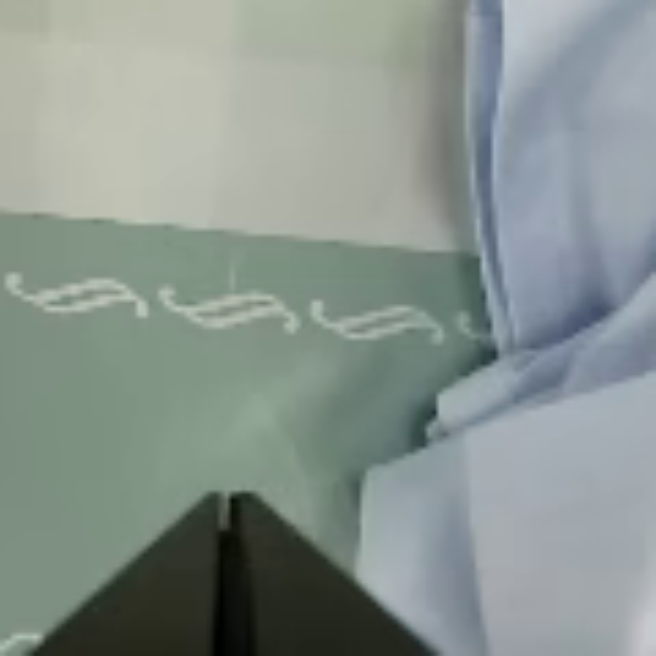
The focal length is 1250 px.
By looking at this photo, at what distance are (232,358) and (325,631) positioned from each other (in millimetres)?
177

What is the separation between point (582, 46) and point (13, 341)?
0.15 metres

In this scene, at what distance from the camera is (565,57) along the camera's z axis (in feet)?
0.96

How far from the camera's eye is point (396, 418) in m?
0.33

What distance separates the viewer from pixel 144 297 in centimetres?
31.0

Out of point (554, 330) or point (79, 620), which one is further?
point (554, 330)

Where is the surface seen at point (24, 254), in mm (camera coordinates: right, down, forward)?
(-74, -18, 302)

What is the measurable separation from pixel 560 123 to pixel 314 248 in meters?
0.07

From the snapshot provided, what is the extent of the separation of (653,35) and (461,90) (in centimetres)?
4.5

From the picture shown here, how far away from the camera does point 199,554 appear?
0.549 feet

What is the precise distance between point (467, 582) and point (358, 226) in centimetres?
9.7

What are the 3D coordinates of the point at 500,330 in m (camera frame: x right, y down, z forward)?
(0.043, 0.001, 0.320)

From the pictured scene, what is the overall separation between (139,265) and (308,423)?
61mm

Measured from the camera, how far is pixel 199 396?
12.57 inches

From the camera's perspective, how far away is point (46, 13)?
0.28 metres

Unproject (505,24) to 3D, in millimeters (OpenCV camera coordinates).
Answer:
(40, -69, 288)

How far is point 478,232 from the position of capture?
31.0 centimetres

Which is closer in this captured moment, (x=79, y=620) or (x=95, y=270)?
(x=79, y=620)

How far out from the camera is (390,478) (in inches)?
12.83

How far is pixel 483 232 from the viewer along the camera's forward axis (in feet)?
1.01
